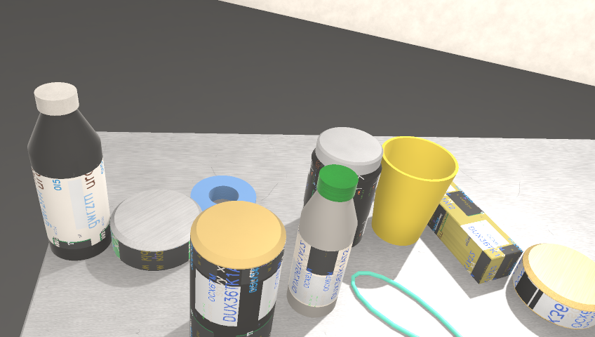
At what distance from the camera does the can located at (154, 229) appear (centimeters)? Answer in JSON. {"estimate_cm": 44.6}
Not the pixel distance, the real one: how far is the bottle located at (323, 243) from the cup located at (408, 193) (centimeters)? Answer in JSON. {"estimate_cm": 13.0}
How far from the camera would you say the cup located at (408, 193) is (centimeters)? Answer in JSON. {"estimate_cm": 47.3}
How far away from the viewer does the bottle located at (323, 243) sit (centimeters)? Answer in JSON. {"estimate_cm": 38.1}
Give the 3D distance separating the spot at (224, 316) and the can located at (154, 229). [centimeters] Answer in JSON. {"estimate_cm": 13.9}
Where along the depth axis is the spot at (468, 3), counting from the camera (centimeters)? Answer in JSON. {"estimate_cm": 254.7}
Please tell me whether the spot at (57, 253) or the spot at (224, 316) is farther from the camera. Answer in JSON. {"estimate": "spot at (57, 253)"}
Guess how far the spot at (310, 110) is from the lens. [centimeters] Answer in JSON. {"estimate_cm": 197.8}
